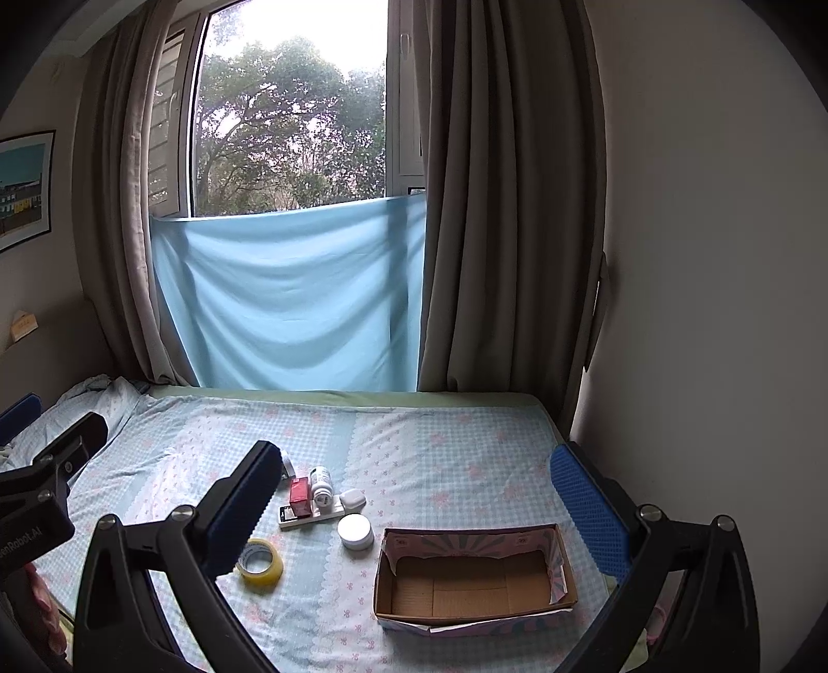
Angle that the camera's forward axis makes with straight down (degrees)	64
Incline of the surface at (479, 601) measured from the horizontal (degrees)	4
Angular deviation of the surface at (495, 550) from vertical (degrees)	7
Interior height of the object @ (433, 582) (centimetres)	9.8
